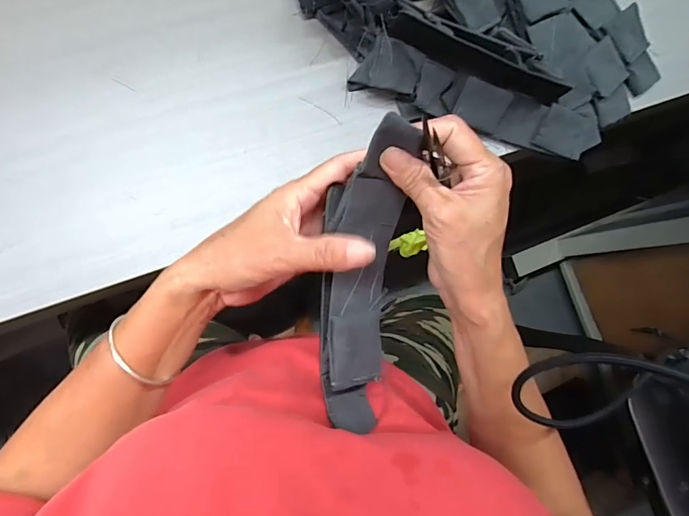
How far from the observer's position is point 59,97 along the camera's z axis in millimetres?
414

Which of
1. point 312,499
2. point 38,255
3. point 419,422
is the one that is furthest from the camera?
point 38,255

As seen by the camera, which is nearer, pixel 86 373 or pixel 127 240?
pixel 86 373

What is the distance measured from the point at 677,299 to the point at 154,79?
1.010 metres

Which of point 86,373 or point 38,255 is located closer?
point 86,373

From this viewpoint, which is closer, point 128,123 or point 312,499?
point 312,499

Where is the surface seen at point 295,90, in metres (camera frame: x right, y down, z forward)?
(-0.050, -0.172, 0.439)

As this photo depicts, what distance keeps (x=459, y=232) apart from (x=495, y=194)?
32 mm

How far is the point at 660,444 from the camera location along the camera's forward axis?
35.6cm

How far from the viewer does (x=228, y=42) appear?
0.434 meters

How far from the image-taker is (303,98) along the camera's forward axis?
43.9 cm

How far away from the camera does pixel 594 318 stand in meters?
1.099

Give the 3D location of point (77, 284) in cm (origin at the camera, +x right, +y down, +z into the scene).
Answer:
(-25.6, 2.6, 40.0)

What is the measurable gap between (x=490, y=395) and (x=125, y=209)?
14.67 inches

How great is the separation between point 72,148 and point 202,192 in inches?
5.11

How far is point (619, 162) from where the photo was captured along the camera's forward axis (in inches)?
44.03

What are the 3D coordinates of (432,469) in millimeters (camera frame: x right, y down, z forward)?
(50, 121, 235)

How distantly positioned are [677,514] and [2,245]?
2.156 ft

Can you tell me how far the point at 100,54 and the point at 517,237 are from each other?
1.276 meters

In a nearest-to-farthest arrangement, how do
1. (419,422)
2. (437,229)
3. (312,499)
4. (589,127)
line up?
(312,499), (437,229), (419,422), (589,127)

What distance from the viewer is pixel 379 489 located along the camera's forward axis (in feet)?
0.728

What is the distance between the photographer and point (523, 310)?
1312mm

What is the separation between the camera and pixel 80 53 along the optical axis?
0.419 m
